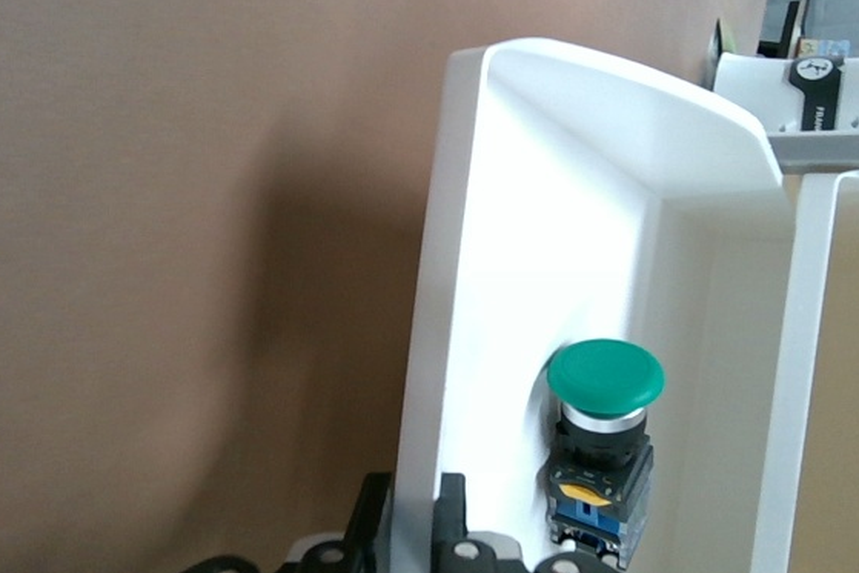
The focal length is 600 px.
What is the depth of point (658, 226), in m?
0.28
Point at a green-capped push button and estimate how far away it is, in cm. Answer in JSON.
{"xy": [606, 377], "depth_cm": 21.6}
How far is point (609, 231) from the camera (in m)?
0.25
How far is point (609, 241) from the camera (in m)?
0.25
